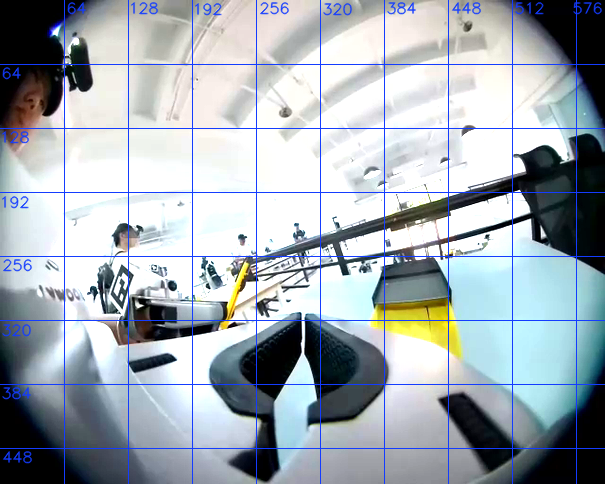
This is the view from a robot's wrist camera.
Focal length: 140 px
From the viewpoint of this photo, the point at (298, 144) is 360 cm away.
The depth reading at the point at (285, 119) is 261 cm.
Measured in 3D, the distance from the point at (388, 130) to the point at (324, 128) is 201 cm.
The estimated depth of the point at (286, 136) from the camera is 308 cm.
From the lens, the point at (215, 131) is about 212 cm away.
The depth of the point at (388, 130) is 327 cm.
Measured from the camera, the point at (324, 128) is 310 cm away.
